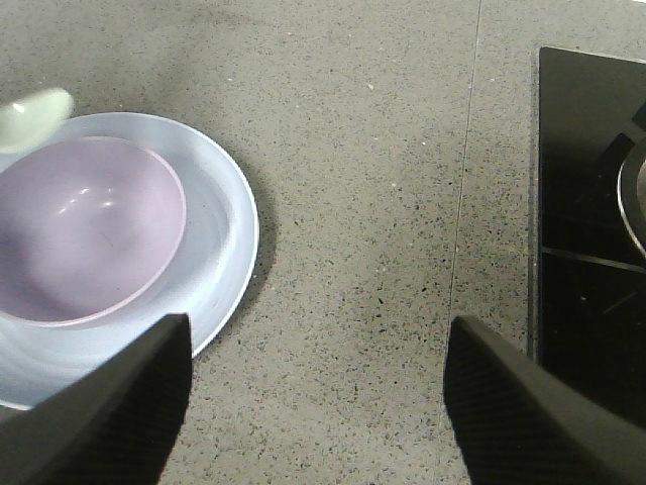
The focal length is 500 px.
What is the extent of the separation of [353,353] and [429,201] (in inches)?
5.37

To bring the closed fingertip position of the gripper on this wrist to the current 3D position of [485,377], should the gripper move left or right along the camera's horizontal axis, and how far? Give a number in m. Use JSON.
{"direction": "right", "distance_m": 0.031}

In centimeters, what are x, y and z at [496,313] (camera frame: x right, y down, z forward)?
(11.5, 5.9, 33.8)

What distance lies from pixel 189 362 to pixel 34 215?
0.955 ft

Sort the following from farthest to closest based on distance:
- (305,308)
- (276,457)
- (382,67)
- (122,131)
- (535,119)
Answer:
1. (382,67)
2. (535,119)
3. (122,131)
4. (305,308)
5. (276,457)

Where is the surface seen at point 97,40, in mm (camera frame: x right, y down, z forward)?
(-223, -182, 493)

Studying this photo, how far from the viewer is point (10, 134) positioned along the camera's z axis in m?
0.420

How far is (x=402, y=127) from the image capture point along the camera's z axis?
43.1cm

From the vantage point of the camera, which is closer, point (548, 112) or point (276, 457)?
point (276, 457)

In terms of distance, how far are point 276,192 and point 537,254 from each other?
19.9cm

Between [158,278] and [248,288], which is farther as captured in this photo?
[248,288]

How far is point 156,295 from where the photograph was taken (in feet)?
1.095

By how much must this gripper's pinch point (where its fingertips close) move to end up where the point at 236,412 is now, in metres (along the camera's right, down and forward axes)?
(-0.053, 0.082, 0.180)

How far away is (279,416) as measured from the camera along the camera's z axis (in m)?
0.300

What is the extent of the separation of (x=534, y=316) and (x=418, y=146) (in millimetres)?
165

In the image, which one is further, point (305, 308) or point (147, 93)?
point (147, 93)

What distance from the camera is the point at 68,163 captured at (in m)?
0.350

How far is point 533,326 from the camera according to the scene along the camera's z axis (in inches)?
13.11

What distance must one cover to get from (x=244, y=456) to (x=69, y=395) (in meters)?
0.234

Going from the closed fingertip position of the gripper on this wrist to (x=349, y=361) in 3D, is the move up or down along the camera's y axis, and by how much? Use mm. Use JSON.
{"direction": "down", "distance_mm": 56}

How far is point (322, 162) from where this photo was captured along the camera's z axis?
0.409 m

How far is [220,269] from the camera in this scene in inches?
13.53

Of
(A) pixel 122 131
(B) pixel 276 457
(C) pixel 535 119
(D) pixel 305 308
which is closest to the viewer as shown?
(B) pixel 276 457

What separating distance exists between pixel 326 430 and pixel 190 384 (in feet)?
0.656

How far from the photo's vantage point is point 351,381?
31.1cm

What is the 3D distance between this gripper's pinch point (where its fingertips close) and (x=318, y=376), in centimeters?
20.3

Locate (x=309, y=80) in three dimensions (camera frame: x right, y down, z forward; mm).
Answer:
(-14, -135, 463)
